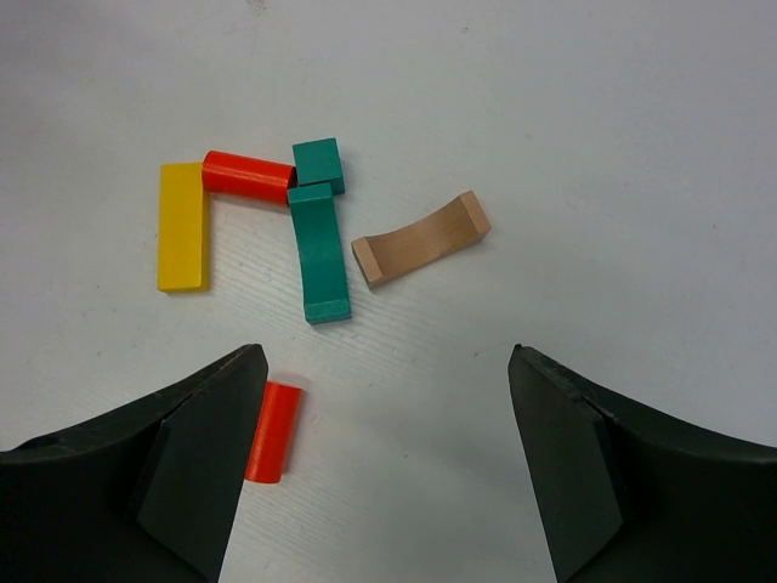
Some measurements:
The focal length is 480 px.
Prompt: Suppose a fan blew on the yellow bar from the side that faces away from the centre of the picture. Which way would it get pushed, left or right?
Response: right

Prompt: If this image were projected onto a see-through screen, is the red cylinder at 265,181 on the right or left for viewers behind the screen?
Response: right

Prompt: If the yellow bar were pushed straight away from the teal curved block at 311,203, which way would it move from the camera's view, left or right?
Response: left

